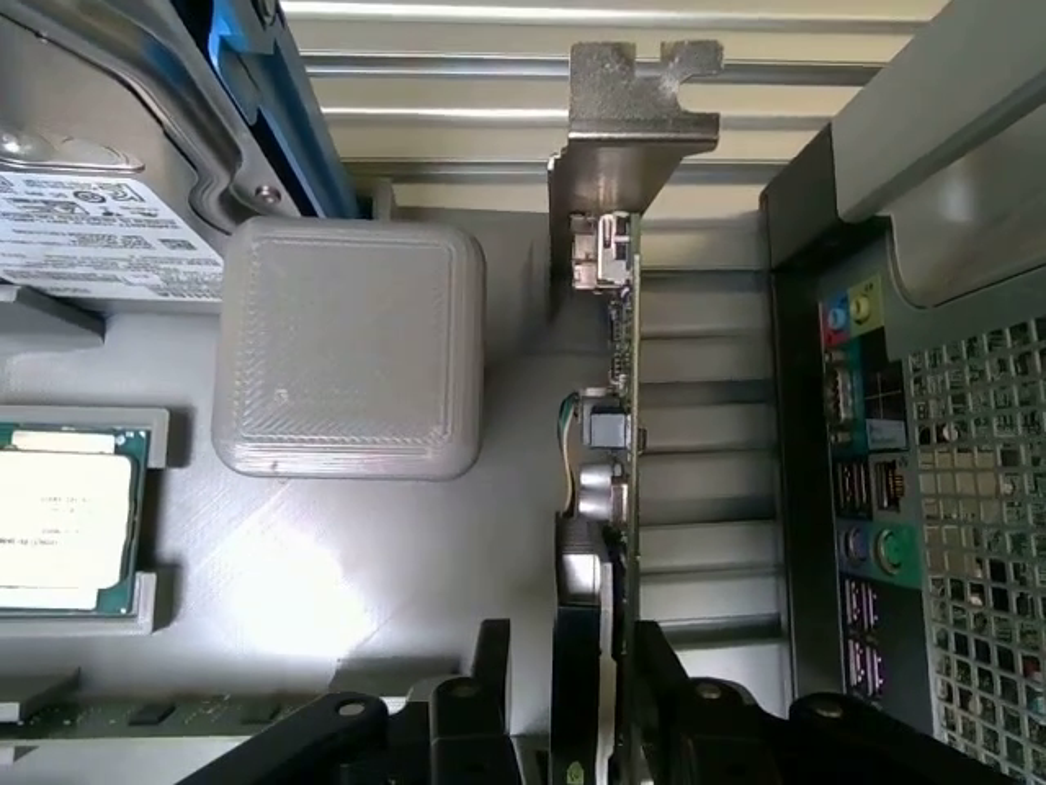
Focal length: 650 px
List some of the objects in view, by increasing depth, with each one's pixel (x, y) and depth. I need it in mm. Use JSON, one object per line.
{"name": "gray plastic box", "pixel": [347, 349], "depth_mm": 66}
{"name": "metal hard drive", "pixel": [138, 136], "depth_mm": 96}
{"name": "green CPU processor", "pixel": [71, 496], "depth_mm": 179}

